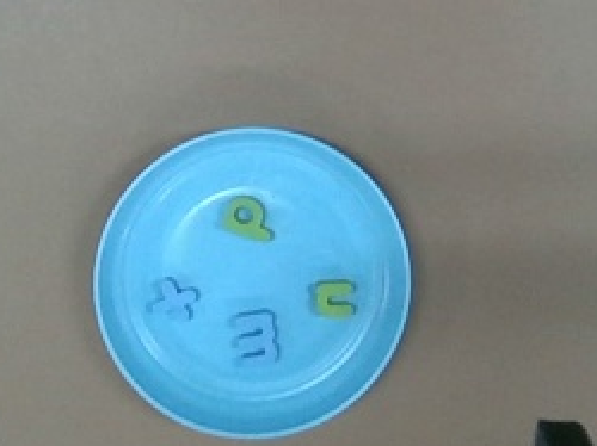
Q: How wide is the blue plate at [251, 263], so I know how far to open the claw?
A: 0.198 meters
